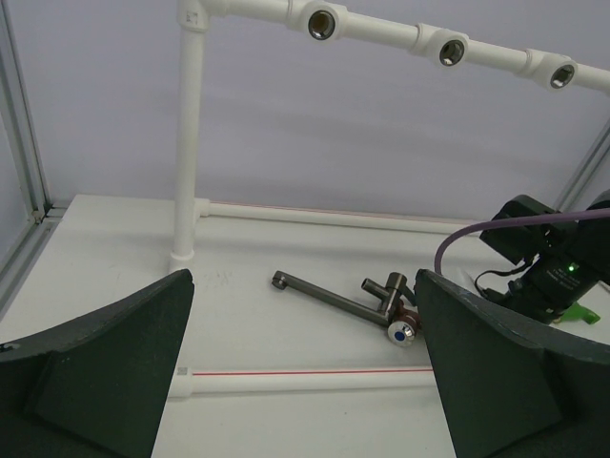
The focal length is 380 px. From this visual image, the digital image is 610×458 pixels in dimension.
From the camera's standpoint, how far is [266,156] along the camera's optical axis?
745 millimetres

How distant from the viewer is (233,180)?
763 millimetres

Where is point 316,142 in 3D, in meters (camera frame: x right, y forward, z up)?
(0.019, 0.747, 0.184)

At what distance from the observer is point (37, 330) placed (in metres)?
0.461

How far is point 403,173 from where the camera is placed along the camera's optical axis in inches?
32.77

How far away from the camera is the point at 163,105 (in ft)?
2.134

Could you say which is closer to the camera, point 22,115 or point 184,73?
point 184,73

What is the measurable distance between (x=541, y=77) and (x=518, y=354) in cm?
50.8

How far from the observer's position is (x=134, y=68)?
1.993 ft

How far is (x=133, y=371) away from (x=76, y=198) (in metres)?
0.721

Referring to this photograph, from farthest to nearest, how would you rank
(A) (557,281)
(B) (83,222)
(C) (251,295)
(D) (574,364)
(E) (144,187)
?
(E) (144,187) → (B) (83,222) → (C) (251,295) → (A) (557,281) → (D) (574,364)

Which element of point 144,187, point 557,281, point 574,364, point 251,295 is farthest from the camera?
point 144,187

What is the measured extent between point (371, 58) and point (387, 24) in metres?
0.269

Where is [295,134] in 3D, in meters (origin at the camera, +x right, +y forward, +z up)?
(-0.023, 0.729, 0.196)

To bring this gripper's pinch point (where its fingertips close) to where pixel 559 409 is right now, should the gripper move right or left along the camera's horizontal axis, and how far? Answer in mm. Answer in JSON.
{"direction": "right", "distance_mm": 46}

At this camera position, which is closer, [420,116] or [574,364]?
[574,364]

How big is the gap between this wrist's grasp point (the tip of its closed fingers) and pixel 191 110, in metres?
0.357

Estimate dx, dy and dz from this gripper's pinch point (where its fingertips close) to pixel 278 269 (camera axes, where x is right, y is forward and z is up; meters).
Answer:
(-0.048, 0.495, -0.042)

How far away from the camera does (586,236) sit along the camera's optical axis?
1.172 feet

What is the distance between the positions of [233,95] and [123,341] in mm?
636

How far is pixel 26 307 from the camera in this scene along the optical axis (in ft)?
1.594

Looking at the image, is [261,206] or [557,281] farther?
[261,206]

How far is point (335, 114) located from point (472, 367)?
674 mm

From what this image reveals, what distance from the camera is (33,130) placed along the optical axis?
0.629 metres

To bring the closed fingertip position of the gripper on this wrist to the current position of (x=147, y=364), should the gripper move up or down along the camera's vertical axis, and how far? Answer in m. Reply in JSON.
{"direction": "down", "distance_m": 0.021}

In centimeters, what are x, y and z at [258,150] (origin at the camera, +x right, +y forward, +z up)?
(-9.6, 73.3, 16.6)

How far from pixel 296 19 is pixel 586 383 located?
0.419m
